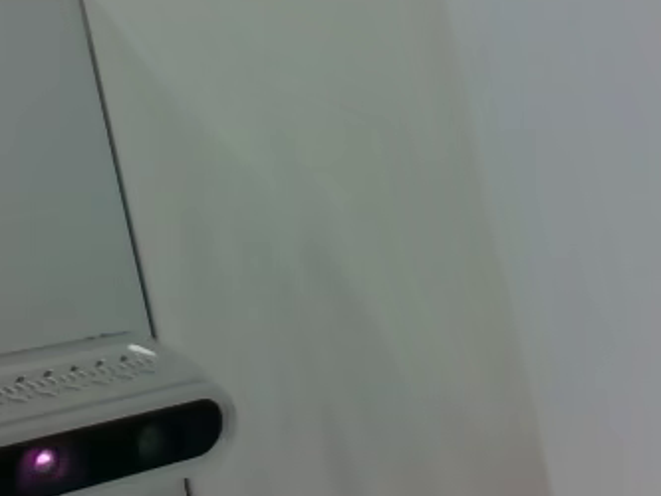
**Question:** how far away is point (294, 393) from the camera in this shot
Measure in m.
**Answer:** 1.5 m

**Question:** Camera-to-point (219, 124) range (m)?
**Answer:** 1.5 m

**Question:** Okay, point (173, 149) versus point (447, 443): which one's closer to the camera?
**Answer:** point (447, 443)

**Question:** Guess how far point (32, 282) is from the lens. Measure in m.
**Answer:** 1.8 m

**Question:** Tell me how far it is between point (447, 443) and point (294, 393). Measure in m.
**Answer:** 0.3 m

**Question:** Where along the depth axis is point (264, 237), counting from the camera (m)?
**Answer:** 1.5 m

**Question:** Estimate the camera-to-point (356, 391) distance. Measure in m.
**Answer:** 1.3 m

